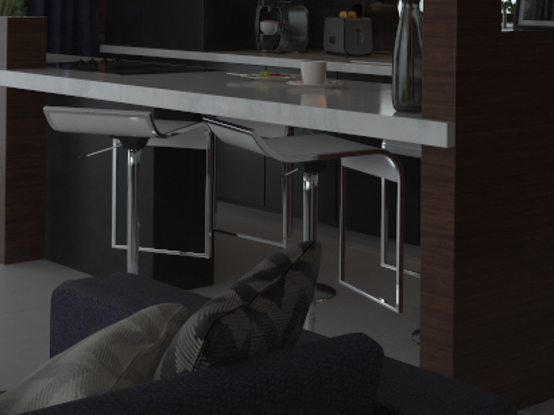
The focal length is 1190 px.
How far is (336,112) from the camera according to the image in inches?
126

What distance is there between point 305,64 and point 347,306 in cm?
87

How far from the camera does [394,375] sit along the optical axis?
1839 millimetres

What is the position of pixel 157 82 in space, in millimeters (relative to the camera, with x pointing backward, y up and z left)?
(-4028, 419, 407)

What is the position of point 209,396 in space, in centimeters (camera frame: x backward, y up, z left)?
(-147, -22, 8)

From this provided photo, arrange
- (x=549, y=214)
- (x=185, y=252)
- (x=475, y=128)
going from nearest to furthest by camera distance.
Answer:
(x=475, y=128) < (x=549, y=214) < (x=185, y=252)

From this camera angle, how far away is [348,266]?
4.81 m

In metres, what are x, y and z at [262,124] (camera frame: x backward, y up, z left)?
(-4.11, 0.28, 0.05)

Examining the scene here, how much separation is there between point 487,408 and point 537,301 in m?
1.54

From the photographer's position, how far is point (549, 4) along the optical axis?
10.4 ft

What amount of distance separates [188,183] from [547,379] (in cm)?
154

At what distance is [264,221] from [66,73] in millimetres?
1547

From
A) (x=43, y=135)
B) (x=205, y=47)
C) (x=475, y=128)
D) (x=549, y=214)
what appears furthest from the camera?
(x=205, y=47)

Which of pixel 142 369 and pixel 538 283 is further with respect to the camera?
pixel 538 283

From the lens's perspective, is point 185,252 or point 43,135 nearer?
point 185,252

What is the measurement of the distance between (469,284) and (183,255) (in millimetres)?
1544

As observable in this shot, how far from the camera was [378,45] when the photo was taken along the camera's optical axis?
6.09 metres

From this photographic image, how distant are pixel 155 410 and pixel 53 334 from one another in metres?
1.03

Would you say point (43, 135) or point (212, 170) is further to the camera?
point (43, 135)

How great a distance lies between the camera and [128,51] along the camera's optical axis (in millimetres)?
6562

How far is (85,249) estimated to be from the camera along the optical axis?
181 inches

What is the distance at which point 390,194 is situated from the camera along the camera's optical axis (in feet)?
17.1

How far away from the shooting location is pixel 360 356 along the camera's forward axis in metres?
1.64
